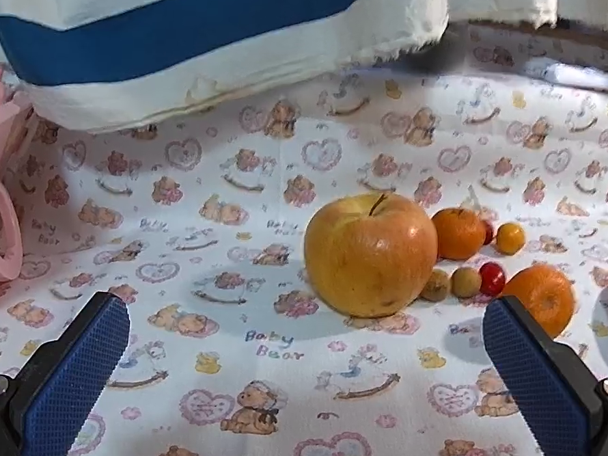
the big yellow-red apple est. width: 9 centimeters
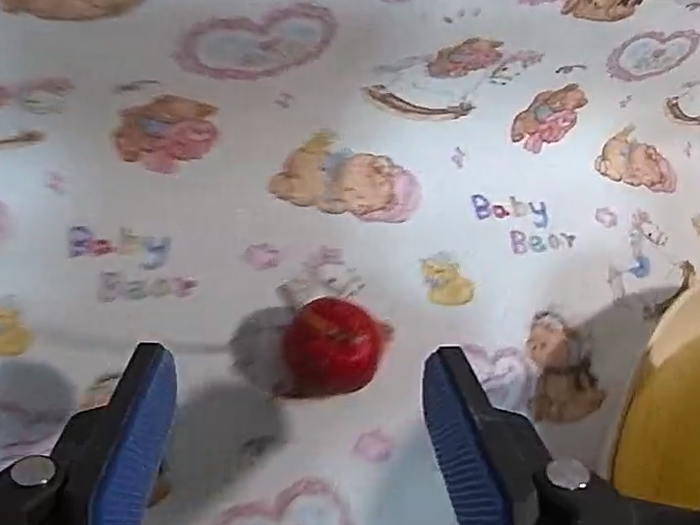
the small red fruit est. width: 3 centimeters
